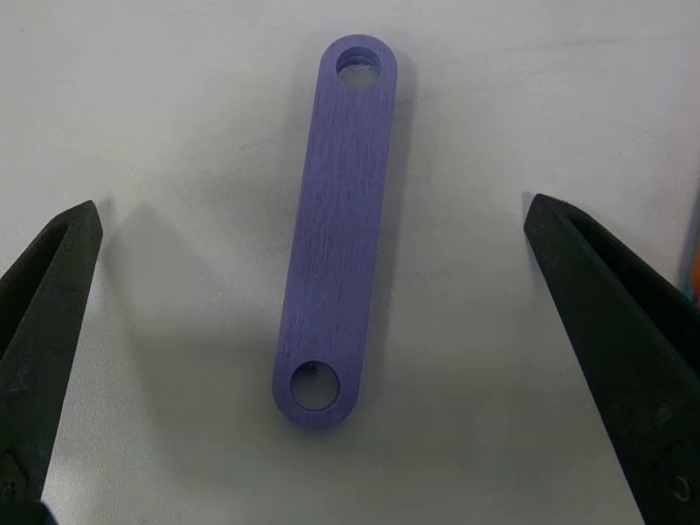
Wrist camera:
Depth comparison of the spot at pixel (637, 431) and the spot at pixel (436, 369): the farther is the spot at pixel (436, 369).
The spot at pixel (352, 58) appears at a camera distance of 5.3 inches.
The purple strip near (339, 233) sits 4.9 inches from the camera.
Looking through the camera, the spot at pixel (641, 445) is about 3.6 inches away.
